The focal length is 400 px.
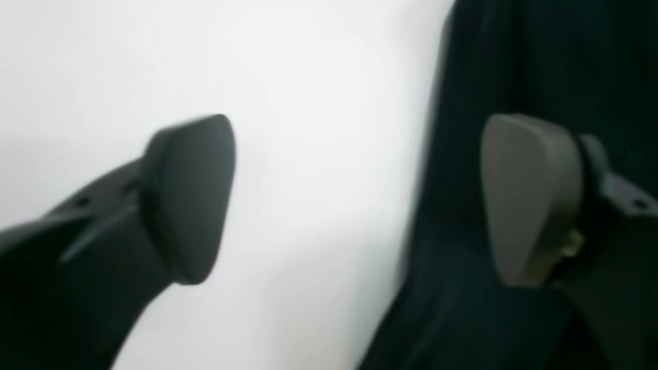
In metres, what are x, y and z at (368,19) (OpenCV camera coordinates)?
(0.019, -0.078, 0.183)

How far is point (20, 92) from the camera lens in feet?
0.731

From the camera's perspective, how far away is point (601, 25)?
0.139 metres

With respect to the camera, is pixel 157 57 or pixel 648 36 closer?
pixel 648 36

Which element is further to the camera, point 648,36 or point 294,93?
point 294,93

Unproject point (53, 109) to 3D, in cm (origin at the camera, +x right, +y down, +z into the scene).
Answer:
(-14.4, -4.0, 22.2)

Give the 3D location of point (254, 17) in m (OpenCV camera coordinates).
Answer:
(-0.036, -0.081, 0.192)

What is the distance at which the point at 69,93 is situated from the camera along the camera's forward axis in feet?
0.715

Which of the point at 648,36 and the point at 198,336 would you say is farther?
the point at 198,336

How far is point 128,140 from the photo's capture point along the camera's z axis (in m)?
0.217

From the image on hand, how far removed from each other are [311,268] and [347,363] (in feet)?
0.175

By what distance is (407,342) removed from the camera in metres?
0.190

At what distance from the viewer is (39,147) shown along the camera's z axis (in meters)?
0.228

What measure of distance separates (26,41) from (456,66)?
0.217m

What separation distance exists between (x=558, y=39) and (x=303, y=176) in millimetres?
128

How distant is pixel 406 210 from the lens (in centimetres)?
19.3

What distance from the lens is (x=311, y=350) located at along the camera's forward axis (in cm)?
21.4

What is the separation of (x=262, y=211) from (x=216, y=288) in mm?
50

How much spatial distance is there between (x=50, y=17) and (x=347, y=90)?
0.510 feet

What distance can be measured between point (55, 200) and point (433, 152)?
20.5 centimetres

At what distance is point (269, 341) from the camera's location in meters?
0.219
